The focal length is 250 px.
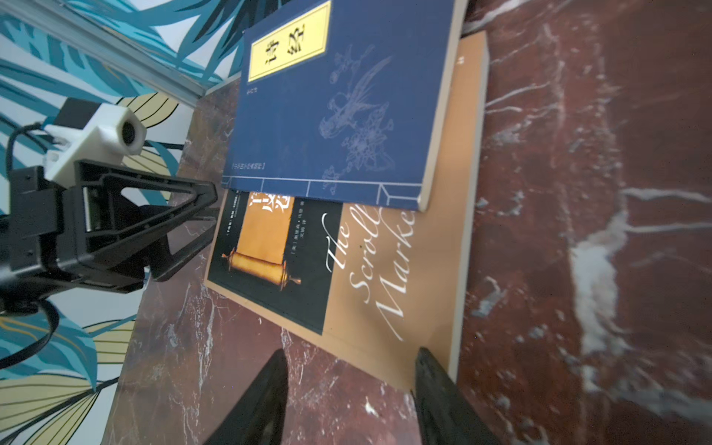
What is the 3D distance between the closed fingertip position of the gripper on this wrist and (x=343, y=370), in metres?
0.047

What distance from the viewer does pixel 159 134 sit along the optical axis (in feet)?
1.381

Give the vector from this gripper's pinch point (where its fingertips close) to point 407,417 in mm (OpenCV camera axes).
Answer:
(25, 31, 15)

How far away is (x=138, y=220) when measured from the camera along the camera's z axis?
0.698 ft

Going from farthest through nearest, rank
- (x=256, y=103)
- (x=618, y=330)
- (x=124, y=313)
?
(x=124, y=313)
(x=256, y=103)
(x=618, y=330)

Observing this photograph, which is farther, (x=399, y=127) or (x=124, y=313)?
(x=124, y=313)

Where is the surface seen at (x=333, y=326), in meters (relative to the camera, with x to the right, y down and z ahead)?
(-0.008, 0.051, 0.128)

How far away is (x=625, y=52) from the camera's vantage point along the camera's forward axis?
9.1 cm

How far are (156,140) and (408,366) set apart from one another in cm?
50.2

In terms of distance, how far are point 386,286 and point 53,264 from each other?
19.1 centimetres

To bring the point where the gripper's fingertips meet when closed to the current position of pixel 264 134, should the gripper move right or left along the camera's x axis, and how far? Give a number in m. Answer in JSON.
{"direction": "left", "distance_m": 0.065}

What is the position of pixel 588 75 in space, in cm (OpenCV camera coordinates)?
(9.2, -5.2, 9.6)

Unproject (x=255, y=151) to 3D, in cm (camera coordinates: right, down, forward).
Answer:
(-7.2, -4.8, 19.3)

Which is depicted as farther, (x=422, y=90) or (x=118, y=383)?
(x=118, y=383)

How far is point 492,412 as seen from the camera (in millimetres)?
93

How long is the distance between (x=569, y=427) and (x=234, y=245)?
21.0cm

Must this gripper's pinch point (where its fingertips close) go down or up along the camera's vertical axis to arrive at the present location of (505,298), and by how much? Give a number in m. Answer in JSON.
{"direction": "up", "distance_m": 0.022}

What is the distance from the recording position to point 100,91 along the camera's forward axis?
363 millimetres

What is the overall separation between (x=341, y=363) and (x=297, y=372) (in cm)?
3.6

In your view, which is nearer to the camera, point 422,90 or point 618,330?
point 618,330

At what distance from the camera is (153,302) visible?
0.330m

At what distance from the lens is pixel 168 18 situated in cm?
29.7

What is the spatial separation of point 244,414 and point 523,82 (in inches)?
6.05

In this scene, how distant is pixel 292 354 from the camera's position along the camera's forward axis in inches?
6.29

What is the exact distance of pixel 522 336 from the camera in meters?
0.092

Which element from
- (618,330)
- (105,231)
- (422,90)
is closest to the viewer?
(618,330)

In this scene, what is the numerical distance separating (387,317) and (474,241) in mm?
49
